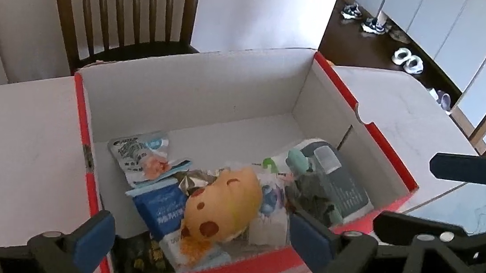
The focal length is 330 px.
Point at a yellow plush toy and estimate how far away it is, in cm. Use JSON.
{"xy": [217, 212], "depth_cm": 24.4}
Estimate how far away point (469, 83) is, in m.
1.64
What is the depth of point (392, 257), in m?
0.08
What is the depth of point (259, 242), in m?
0.29
